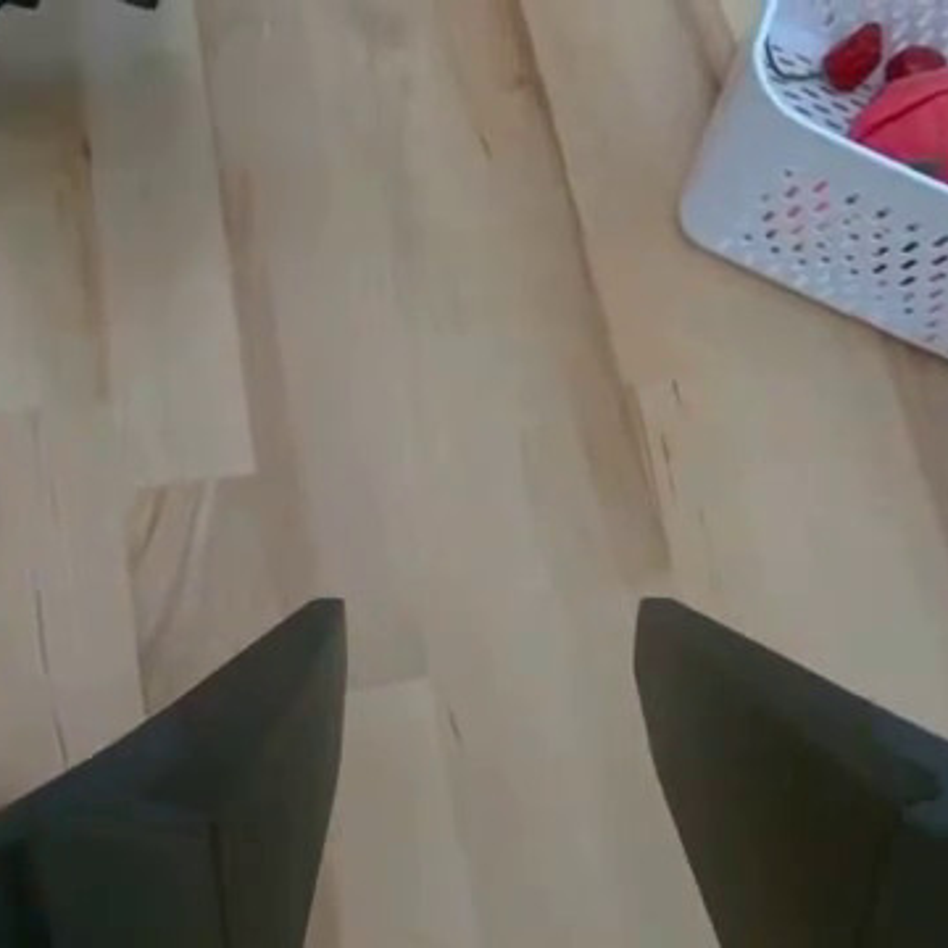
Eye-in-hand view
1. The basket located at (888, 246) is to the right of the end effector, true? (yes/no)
Yes
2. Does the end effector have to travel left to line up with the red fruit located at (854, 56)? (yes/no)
No
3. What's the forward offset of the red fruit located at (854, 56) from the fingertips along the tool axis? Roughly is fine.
30 centimeters or so.
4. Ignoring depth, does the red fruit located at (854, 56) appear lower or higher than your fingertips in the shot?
In the shot, the red fruit located at (854, 56) appears higher than the fingertips.
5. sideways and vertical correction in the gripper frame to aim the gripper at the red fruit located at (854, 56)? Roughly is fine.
Shift 17 centimeters right and 10 centimeters up.
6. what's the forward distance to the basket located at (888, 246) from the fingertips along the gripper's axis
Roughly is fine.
Looks like 20 centimeters.
